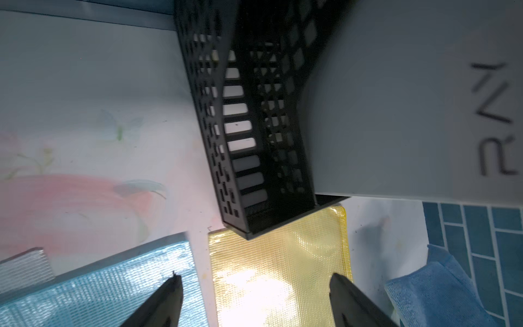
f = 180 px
Compute the lateral displacement of the bag at pixel x=279, y=277 from the center of the fingertips.

Just about 34 millimetres right.

Approach-axis distance from fingertips to the bag at pixel x=279, y=277, please.

The bag at pixel x=279, y=277 is 113 millimetres ahead.

